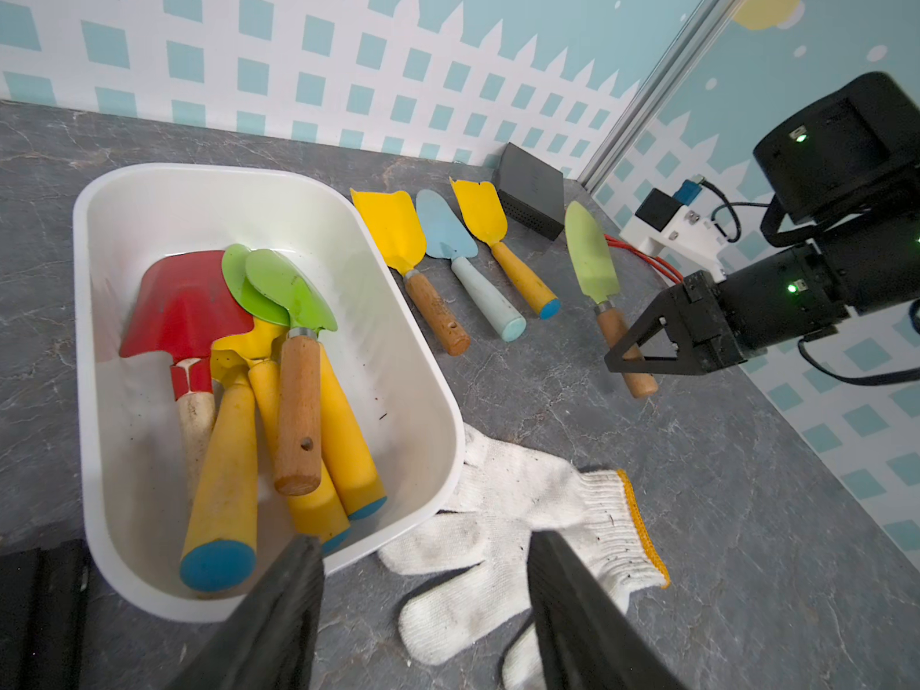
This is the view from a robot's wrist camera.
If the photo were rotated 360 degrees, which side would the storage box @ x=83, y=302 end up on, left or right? left
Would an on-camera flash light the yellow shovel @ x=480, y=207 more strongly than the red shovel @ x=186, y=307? no
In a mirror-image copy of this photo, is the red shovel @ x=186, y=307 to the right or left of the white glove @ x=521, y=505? right
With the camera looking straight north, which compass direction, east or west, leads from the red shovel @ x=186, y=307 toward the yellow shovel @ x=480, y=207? east
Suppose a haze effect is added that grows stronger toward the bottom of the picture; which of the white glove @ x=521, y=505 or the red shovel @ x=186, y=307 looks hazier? the white glove
